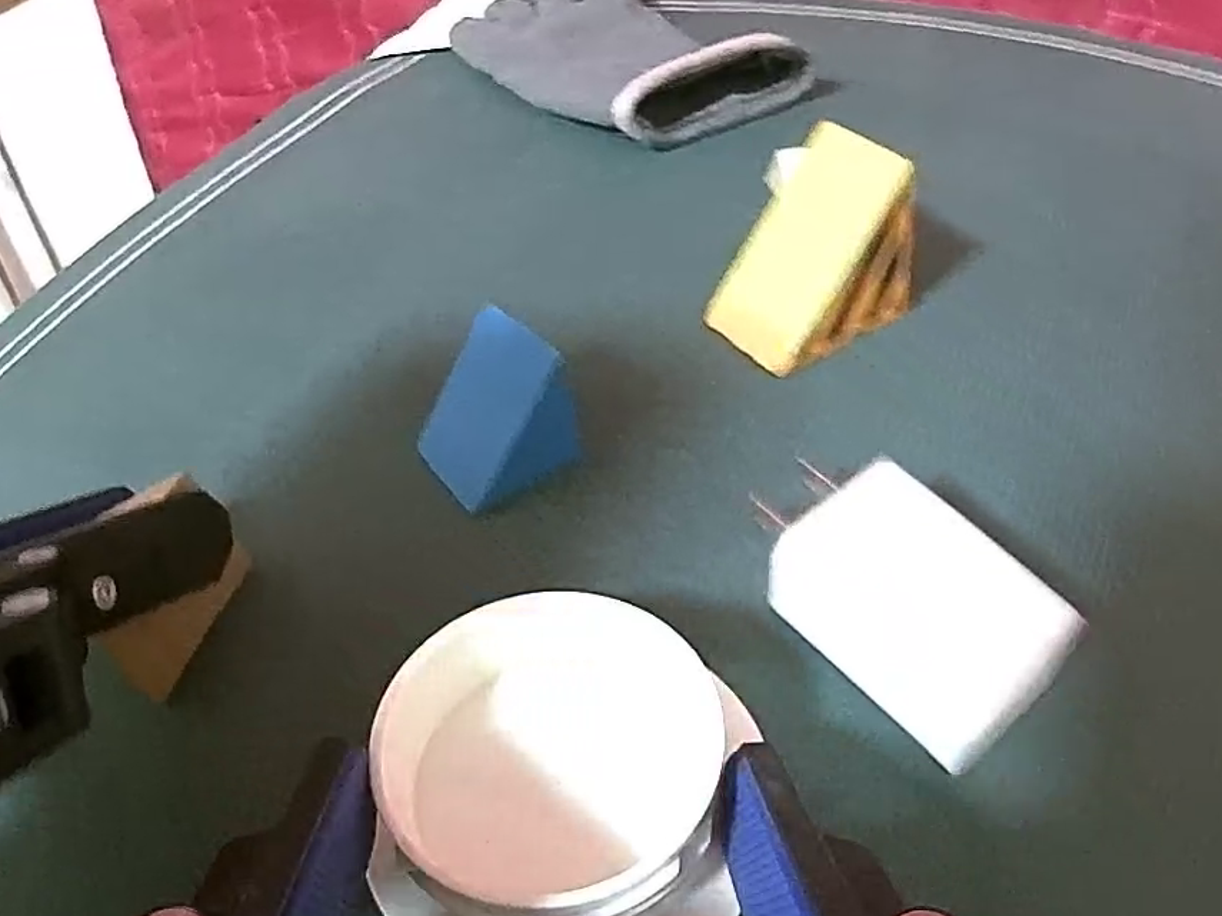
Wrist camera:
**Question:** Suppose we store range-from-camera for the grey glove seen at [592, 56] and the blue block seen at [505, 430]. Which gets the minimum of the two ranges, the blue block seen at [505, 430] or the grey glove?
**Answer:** the blue block

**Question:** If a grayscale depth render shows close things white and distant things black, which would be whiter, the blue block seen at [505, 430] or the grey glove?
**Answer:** the blue block

